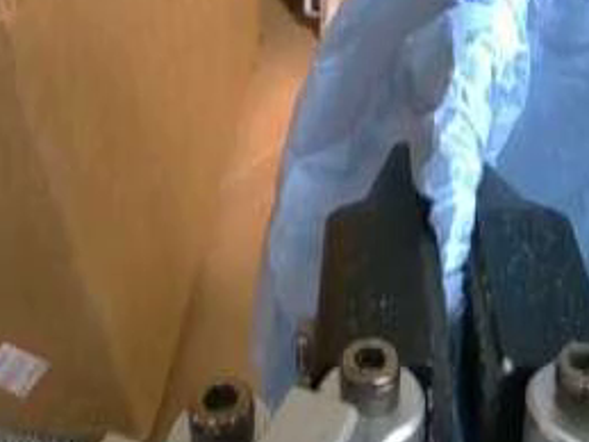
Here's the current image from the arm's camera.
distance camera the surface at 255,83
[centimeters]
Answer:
Depth: 65.9cm.
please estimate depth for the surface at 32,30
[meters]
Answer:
About 0.307m.
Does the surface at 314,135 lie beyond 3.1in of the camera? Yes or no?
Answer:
yes
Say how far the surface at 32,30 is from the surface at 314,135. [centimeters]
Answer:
Roughly 20.3cm.
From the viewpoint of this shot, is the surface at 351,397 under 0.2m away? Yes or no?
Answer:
yes
